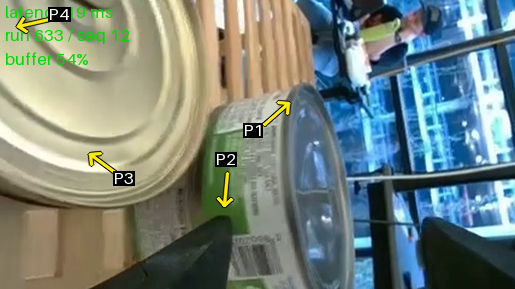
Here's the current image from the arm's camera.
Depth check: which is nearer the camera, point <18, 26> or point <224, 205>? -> point <18, 26>
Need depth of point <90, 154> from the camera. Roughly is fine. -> 85 millimeters
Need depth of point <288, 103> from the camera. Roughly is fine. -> 131 millimeters
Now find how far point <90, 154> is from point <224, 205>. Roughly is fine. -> 46 millimeters
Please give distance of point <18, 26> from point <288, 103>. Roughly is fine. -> 78 millimeters
